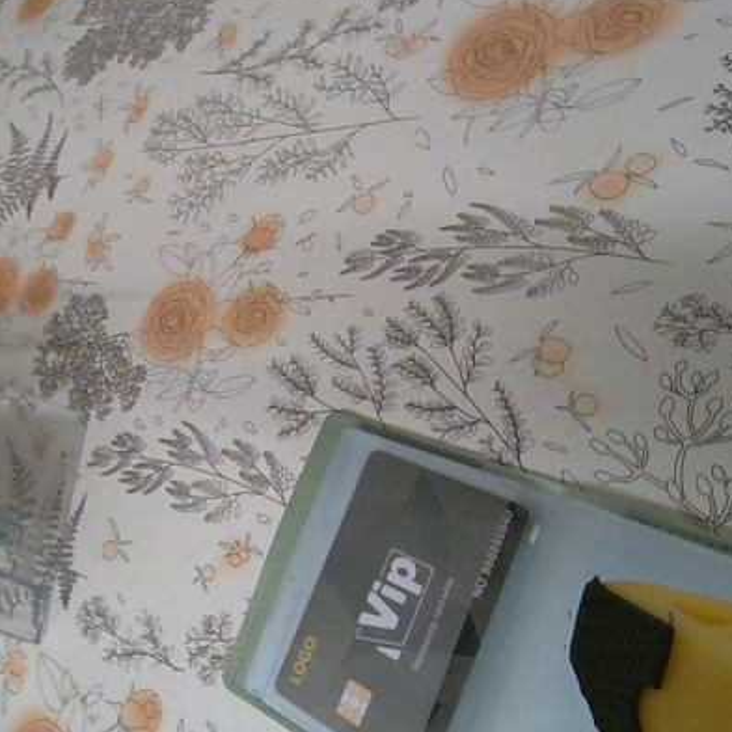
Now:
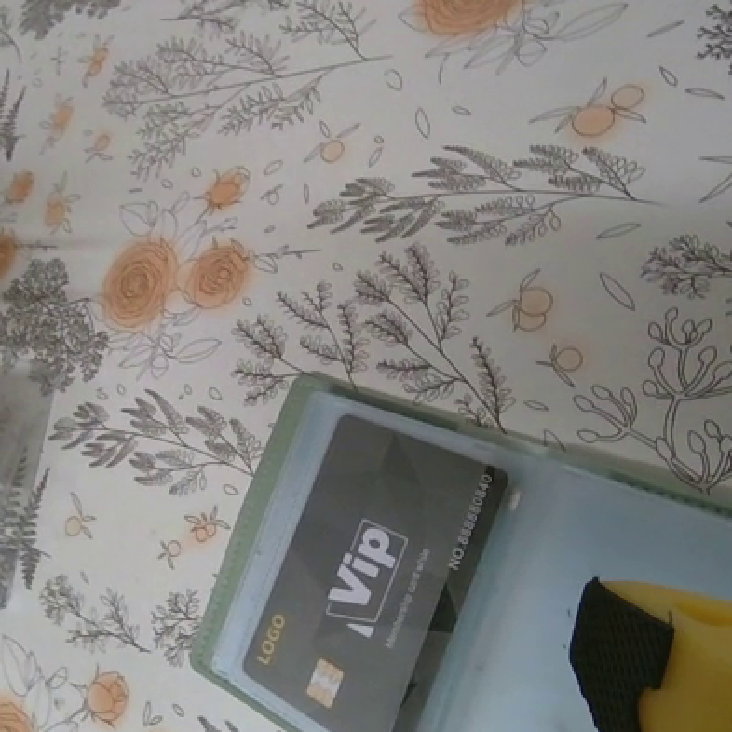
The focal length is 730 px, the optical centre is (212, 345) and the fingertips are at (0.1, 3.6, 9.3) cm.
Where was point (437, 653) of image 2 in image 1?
[461, 676]
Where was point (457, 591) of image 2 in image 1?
[480, 618]
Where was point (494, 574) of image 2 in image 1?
[515, 603]
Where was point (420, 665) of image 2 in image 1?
[444, 687]
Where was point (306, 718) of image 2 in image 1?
out of view
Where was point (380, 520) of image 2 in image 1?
[408, 550]
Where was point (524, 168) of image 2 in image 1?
[544, 226]
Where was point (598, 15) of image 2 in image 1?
[614, 88]
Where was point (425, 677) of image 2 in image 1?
[450, 698]
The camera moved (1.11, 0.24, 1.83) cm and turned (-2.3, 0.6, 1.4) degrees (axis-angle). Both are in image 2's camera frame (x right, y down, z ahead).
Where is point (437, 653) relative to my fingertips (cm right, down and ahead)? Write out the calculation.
Match in image 1: (461, 676)
Lens distortion: small
Corrected for the turn = (461, 676) rotated by (2.3, -0.6, -1.4) degrees = (456, 634)
Shift in x = 456 - 437 = 19 px
Pixels from centre = 456 - 212 = 244 px
Depth = (focal length · move right - pixels from centre · move ahead) / shift = (730 · 1.11 - 244 · 1.83) / 19 = (810.3 - 446.52) / 19 = 363.78 / 19 = 19.1 cm
Right of the camera = (x - centre x) · depth / focal length = (437 - 212) · 19.1 / 730 = 5.9 cm
Down from the camera = (y - centre y) · depth / focal length = (653 - 345) · 19.1 / 730 = 8.1 cm
Offset = (right, down, depth) - fingertips = (5.9, 8.1, 19.1) - (0.1, 3.6, 9.3) = (5.8, 4.5, 9.8) cm
Between the fingers? no
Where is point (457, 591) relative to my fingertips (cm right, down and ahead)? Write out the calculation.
Match in image 1: (480, 618)
Lens distortion: small
Corrected for the turn = (480, 618) rotated by (2.3, -0.6, -1.4) degrees = (474, 578)
Shift in x = 474 - 457 = 17 px
Pixels from centre = 474 - 212 = 262 px
Depth = (focal length · move right - pixels from centre · move ahead) / shift = (730 · 1.11 - 262 · 1.83) / 17 = (810.3 - 479.46) / 17 = 330.84 / 17 = 19.5 cm
Right of the camera = (x - centre x) · depth / focal length = (457 - 212) · 19.5 / 730 = 6.5 cm
Down from the camera = (y - centre y) · depth / focal length = (591 - 345) · 19.5 / 730 = 6.6 cm
Offset = (right, down, depth) - fingertips = (6.5, 6.6, 19.5) - (0.1, 3.6, 9.3) = (6.4, 3.0, 10.2) cm
Between the fingers? no
